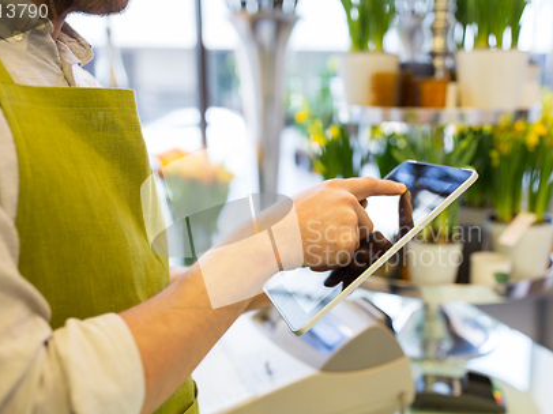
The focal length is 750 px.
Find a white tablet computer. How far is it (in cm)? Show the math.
Position in the image: (376, 248)
Edges: (283, 319), (466, 169)
Apparent span = sqrt((466 - 283)^2 + (319 - 169)^2) = 237 px
True span: about 21.0 cm
Distance from the camera = focal length * true span / apparent span = 750 * 21.0 / 237 = 66.5 cm
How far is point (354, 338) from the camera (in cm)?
85.2
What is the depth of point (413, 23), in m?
1.297
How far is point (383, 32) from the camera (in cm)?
106.4
